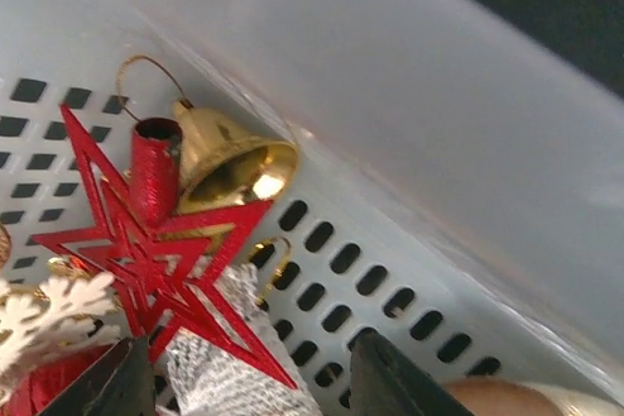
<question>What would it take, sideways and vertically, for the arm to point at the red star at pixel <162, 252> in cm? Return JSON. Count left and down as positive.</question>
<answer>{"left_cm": 2.3, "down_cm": -0.1}</answer>
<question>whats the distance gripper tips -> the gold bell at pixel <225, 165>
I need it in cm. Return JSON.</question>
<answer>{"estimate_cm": 5.3}</answer>
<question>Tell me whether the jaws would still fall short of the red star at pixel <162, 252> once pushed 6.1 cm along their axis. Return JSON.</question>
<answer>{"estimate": false}</answer>
